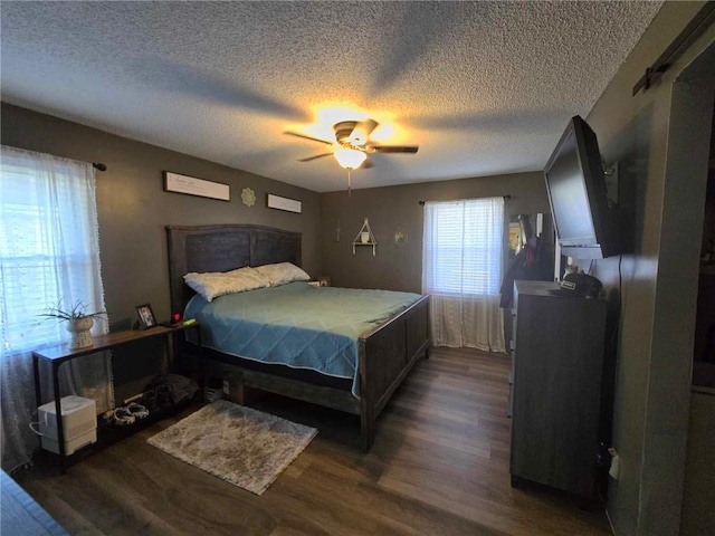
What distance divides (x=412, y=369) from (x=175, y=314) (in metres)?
2.61

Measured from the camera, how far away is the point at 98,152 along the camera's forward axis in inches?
93.7

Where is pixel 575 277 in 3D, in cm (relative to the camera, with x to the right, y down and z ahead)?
(125, 5, 165)

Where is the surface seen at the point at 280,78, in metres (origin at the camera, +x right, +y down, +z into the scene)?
(-0.43, -1.07, 1.63)

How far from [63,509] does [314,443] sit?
142 cm

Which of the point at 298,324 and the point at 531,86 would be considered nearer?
the point at 531,86

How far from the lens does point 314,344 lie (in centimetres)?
218

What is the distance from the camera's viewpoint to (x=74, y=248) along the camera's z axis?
2.23 meters

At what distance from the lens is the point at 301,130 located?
235 cm

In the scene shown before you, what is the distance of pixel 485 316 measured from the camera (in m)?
3.98

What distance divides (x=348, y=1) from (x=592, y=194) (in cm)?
134

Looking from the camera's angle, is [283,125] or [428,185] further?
[428,185]

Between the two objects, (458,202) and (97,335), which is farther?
(458,202)

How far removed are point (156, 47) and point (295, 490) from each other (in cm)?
249

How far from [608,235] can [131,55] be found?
250 cm

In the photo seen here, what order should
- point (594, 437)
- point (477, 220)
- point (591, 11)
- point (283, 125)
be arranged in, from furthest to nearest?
point (477, 220)
point (283, 125)
point (594, 437)
point (591, 11)

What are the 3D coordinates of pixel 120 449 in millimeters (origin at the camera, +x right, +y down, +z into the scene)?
(-1706, 1305, 2066)

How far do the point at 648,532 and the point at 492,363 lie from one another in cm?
243

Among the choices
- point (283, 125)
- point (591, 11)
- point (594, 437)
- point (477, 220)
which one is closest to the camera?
point (591, 11)

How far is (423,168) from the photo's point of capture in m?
3.51

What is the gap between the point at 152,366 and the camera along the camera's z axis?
2.73 metres

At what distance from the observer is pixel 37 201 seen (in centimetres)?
204

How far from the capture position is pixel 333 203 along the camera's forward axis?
16.5 ft
